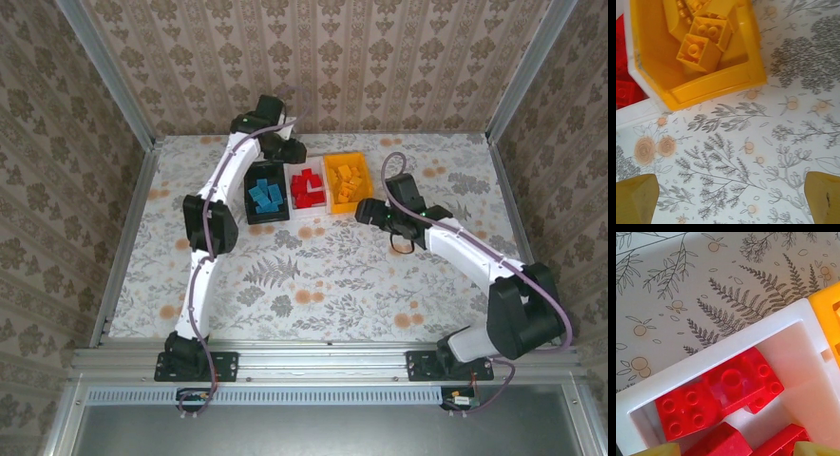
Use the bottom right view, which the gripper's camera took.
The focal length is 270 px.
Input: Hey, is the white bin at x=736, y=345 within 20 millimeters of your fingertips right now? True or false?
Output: False
